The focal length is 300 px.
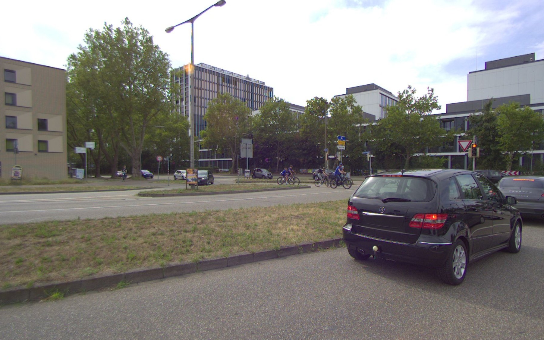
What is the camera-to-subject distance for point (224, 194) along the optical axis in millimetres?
14766

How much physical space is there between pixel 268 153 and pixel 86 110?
31.8m

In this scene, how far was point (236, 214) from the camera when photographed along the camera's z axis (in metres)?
7.51

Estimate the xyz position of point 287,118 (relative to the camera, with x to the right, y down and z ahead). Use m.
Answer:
(3.06, -9.49, 57.44)

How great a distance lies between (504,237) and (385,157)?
41.9 meters

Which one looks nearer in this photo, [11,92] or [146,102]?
[11,92]

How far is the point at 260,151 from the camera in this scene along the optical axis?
5991 cm

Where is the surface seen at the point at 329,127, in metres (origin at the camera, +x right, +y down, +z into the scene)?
(9.24, -6.46, 47.31)

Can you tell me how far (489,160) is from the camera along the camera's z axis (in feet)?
125

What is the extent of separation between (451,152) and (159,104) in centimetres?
5343

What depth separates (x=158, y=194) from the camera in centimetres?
1510

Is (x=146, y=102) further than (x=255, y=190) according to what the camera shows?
Yes

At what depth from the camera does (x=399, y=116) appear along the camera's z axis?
41.5 meters

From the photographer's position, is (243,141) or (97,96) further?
(97,96)

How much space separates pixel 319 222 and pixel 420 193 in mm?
3202

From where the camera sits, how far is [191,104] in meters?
17.8

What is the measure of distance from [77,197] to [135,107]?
1394 inches

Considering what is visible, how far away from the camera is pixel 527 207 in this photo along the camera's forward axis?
27.9 feet

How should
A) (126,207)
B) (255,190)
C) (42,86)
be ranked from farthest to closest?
(42,86), (255,190), (126,207)

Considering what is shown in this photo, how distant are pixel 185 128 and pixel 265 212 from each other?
242ft

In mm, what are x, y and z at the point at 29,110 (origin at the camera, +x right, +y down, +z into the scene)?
(-31441, -7420, 39378)

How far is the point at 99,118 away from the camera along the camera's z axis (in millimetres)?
48745

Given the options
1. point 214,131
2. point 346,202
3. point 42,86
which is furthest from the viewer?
point 214,131
